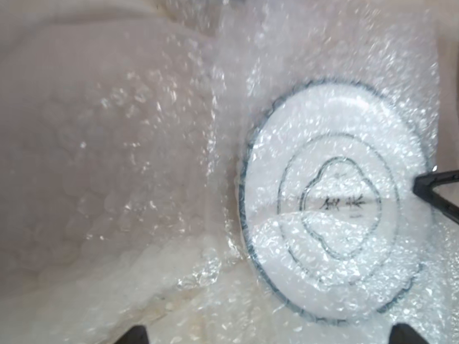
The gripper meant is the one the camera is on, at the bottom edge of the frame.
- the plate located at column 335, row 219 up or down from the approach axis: Down
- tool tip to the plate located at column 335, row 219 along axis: 136 mm
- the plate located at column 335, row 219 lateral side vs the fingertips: Right
